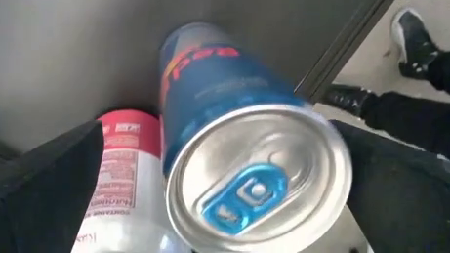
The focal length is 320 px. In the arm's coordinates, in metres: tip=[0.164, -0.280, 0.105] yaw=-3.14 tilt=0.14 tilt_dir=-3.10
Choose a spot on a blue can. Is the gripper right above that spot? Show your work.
Blue can: at (233, 110)
Spot straight below the gripper: (211, 136)
Offset right in the image ≈ -0.001 m
Offset up in the image ≈ 0.022 m
Image right, in the arm's axes = (cos(yaw), sin(yaw)) = (cos(-3.14), sin(-3.14)) = (-1.000, -0.002)
Image up, in the arm's axes = (-sin(yaw), cos(yaw)) = (0.002, -1.000)
Move = offset right * image right + offset up * image up = -0.001 * (-1.000, -0.002) + 0.022 * (0.002, -1.000) = (0.001, -0.022) m
Target = tip + move = (0.164, -0.280) + (0.001, -0.022) = (0.165, -0.302) m
Distance to move = sqrt(0.001^2 + (-0.022)^2) = 0.022 m
Lined up (within 0.02 m)? 0.022 >= 0.02, so no
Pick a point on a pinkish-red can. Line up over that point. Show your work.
Pinkish-red can: at (123, 170)
Spot straight below the gripper: (211, 136)
Offset right in the image ≈ -0.033 m
Offset up in the image ≈ -0.032 m
Image right, in the arm's axes = (cos(yaw), sin(yaw)) = (cos(-3.14), sin(-3.14)) = (-1.000, -0.002)
Image up, in the arm's axes = (-sin(yaw), cos(yaw)) = (0.002, -1.000)
Move = offset right * image right + offset up * image up = -0.033 * (-1.000, -0.002) + (-0.032) * (0.002, -1.000) = (0.033, 0.032) m
Target = tip + move = (0.164, -0.280) + (0.033, 0.032) = (0.197, -0.248) m
Distance to move = sqrt(0.033^2 + 0.032^2) = 0.046 m
Lined up before the move (within 0.02 m)? 0.046 >= 0.02, so no
